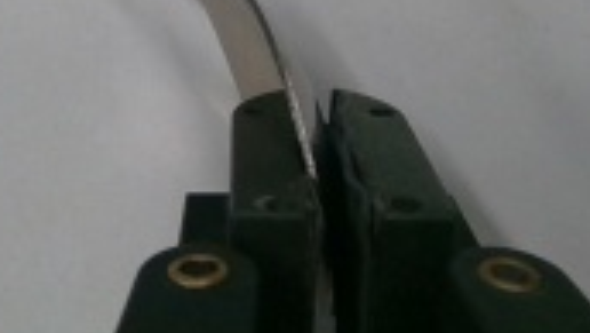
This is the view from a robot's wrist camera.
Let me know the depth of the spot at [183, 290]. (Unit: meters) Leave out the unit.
0.067

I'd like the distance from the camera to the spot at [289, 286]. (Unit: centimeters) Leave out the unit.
7.7

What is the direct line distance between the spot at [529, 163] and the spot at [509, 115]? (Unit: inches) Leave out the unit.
0.3

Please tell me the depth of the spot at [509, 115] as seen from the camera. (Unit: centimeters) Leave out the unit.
11.5

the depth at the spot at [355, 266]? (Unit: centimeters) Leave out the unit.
7.9

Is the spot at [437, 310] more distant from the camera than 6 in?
no

